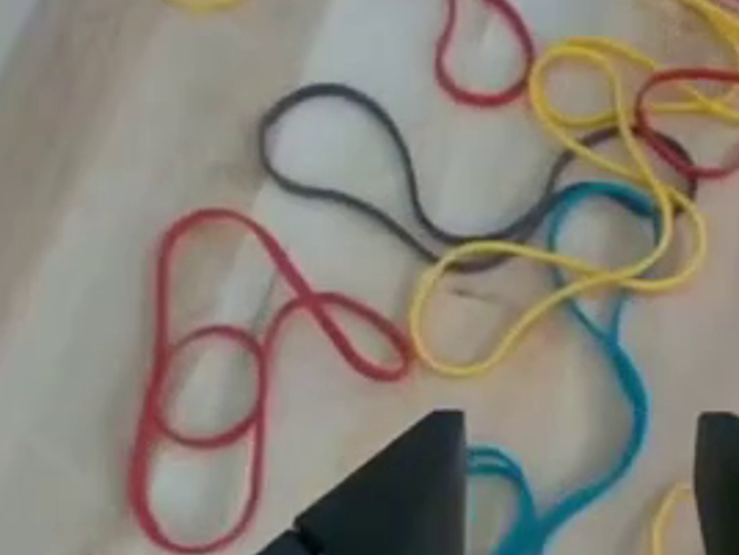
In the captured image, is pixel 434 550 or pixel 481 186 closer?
pixel 434 550

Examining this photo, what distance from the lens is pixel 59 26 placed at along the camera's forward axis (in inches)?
10.53

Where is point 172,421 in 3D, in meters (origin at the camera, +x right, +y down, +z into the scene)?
(-0.046, 0.034, 0.225)

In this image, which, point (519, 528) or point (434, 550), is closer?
point (434, 550)

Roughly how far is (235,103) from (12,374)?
0.090 m

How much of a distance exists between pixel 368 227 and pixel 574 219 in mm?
57

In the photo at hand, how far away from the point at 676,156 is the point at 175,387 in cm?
15.1

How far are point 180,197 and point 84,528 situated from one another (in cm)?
8.6

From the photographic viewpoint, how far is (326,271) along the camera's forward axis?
0.240 m

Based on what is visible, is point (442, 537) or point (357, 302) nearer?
point (442, 537)

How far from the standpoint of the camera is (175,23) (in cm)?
26.9

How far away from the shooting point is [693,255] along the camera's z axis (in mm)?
242

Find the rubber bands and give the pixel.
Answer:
(558, 169)

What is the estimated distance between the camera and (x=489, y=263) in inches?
9.47

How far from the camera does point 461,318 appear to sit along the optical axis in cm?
23.5

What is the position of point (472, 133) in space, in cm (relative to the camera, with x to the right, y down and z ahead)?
(3.0, -4.1, 25.6)

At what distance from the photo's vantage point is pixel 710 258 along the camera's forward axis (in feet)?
0.794

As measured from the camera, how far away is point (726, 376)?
22.9 cm
